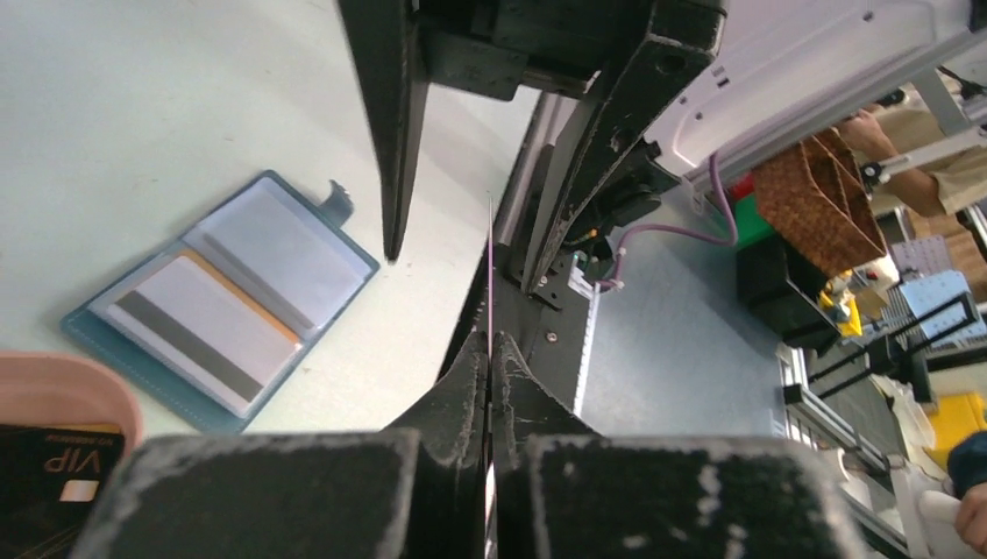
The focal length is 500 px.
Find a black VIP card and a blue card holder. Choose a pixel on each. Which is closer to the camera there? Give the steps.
Black VIP card: pixel (59, 460), depth ≈ 22.5 cm
Blue card holder: pixel (87, 328), depth ≈ 24.9 cm
Comparison: 22.5 < 24.9
Closer: black VIP card
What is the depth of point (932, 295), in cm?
291.5
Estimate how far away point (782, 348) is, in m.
0.759
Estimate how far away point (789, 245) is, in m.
0.717
